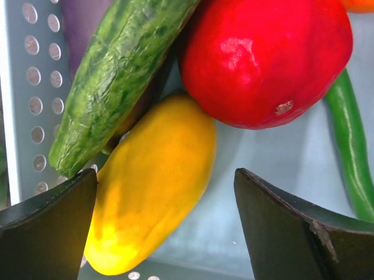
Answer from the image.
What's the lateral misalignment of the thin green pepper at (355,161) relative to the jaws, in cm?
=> right 10.6 cm
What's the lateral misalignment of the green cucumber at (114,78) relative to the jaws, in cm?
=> left 2.0 cm
